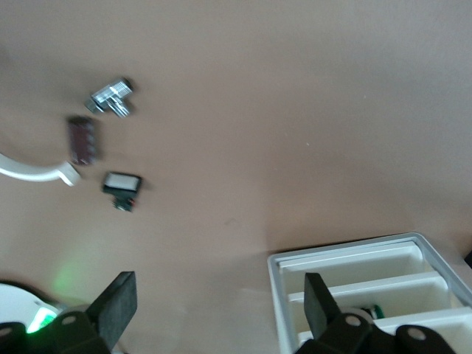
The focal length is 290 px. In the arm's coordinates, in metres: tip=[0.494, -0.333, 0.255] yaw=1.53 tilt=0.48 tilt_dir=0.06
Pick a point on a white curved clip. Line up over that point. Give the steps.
White curved clip: pixel (17, 169)
Spot straight below the gripper: (219, 122)
Error right in the image ≈ -0.287 m
Error up in the image ≈ -0.056 m
Image right, in the arm's axes = (cos(yaw), sin(yaw)) = (cos(1.53), sin(1.53)) = (0.041, 0.999)
Image up, in the arm's axes = (-sin(yaw), cos(yaw)) = (-0.999, 0.041)
Move = error right * image right + error up * image up = -0.287 * (0.041, 0.999) + (-0.056) * (-0.999, 0.041) = (0.044, -0.289) m
Target = tip + move = (0.494, -0.333) + (0.044, -0.289) = (0.538, -0.622) m
Length of the move = sqrt(0.044^2 + (-0.289)^2) = 0.292 m
Already lined up (within 0.02 m)? 0.292 >= 0.02, so no
